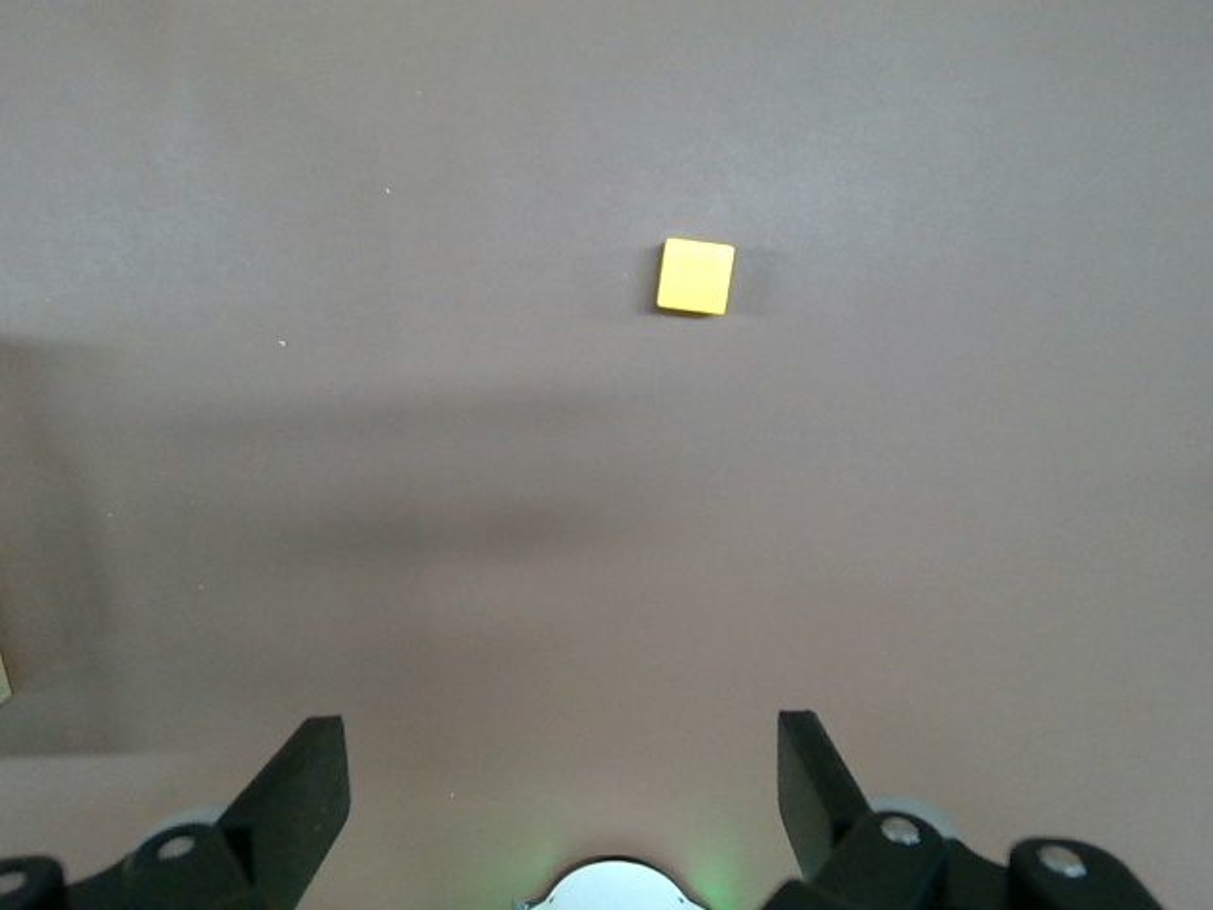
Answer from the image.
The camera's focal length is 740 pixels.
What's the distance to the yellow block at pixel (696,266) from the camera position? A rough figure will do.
About 53 centimetres.

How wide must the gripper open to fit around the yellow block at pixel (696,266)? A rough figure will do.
About 5 centimetres.

